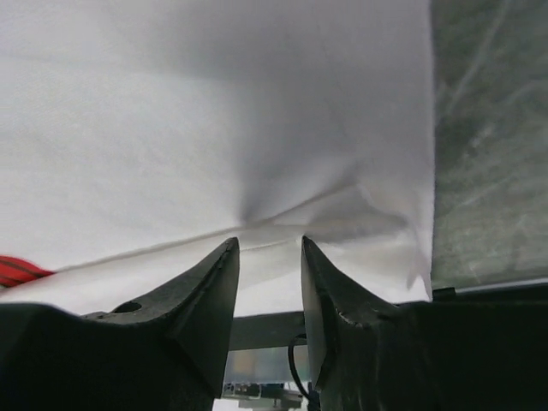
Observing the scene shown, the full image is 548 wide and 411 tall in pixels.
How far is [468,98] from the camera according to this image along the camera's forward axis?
3.81 inches

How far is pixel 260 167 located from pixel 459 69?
0.226 feet

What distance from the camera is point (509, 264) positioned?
0.195 metres

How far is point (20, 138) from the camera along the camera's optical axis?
114 millimetres

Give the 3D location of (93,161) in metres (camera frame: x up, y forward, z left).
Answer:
(0.016, 0.123, 0.069)

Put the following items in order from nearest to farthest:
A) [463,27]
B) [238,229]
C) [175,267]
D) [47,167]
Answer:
[463,27]
[47,167]
[238,229]
[175,267]

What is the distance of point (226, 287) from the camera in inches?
4.81

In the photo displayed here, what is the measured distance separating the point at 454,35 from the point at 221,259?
0.093 m

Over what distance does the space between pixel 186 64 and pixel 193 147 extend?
0.106ft

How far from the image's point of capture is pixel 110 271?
20.3 cm

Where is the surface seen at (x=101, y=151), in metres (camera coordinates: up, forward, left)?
(0.019, 0.118, 0.063)

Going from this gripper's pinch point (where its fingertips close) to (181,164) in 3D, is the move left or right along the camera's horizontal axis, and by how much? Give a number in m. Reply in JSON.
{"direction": "left", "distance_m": 0.031}

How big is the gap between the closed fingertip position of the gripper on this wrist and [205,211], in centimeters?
3.2

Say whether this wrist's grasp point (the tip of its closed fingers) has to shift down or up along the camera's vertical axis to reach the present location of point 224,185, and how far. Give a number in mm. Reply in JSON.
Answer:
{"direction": "up", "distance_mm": 26}

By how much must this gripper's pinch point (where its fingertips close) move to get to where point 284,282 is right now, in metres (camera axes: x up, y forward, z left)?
(-0.031, 0.066, -0.008)

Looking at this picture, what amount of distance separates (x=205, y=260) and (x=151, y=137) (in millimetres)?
45

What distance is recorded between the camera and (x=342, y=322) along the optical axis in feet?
0.197

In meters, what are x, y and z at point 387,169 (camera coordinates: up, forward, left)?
(0.012, 0.124, -0.039)

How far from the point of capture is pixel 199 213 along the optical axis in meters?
0.151

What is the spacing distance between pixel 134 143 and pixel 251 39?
57mm

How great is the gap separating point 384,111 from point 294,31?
0.122 ft

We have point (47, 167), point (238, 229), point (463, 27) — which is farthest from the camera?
point (238, 229)

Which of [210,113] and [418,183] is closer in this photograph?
[210,113]

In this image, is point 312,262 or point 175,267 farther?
point 175,267

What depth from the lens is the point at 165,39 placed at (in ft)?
0.271

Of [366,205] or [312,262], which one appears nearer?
[312,262]

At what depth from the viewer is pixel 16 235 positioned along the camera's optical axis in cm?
17.5
